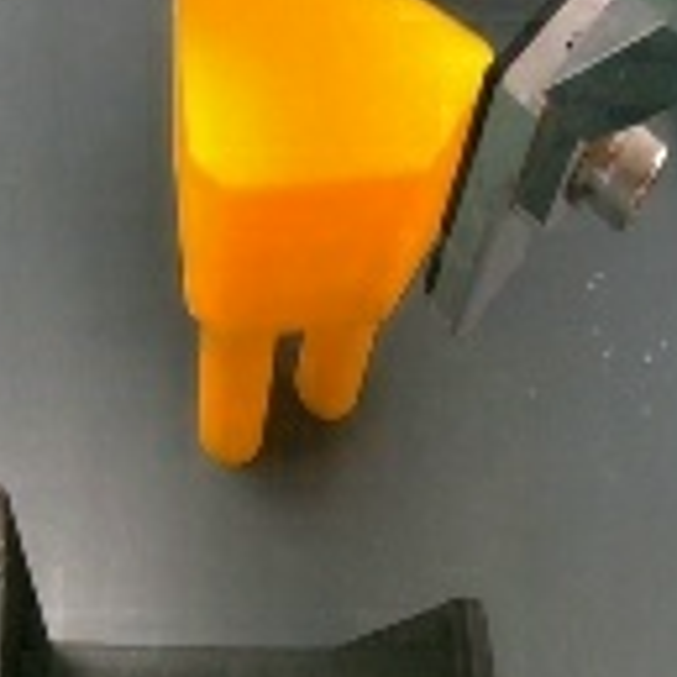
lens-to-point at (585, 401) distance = 26.5 cm.
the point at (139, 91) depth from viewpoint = 28.9 cm.
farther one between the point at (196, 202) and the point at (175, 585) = The point at (175, 585).
